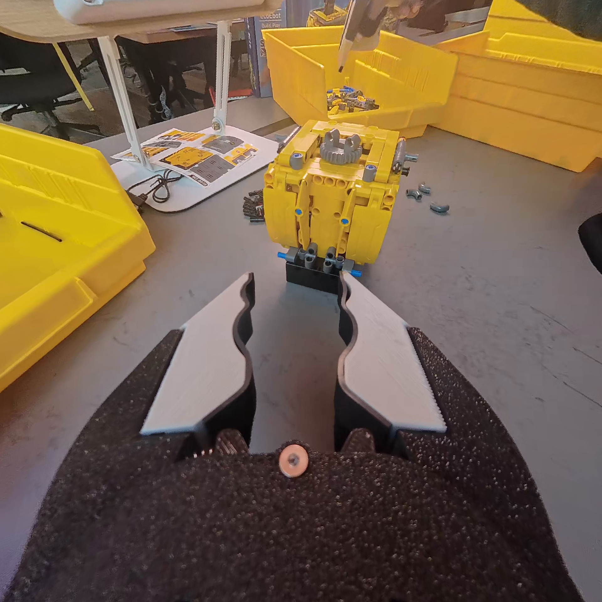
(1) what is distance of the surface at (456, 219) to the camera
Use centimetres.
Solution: 29.8 centimetres.
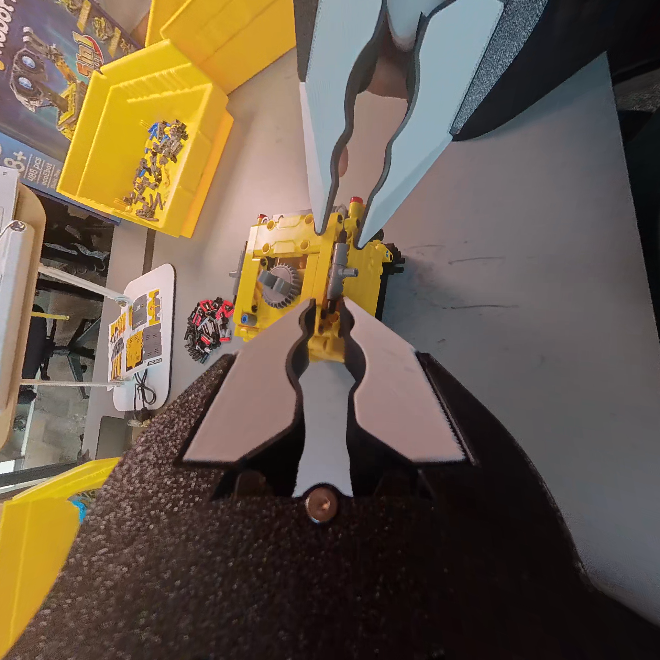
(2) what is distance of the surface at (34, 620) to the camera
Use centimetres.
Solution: 4.4 centimetres.
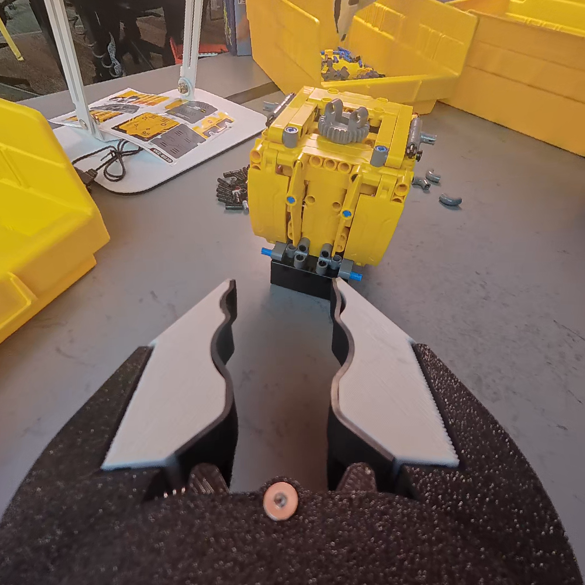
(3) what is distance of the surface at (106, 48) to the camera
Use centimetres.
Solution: 164.5 centimetres.
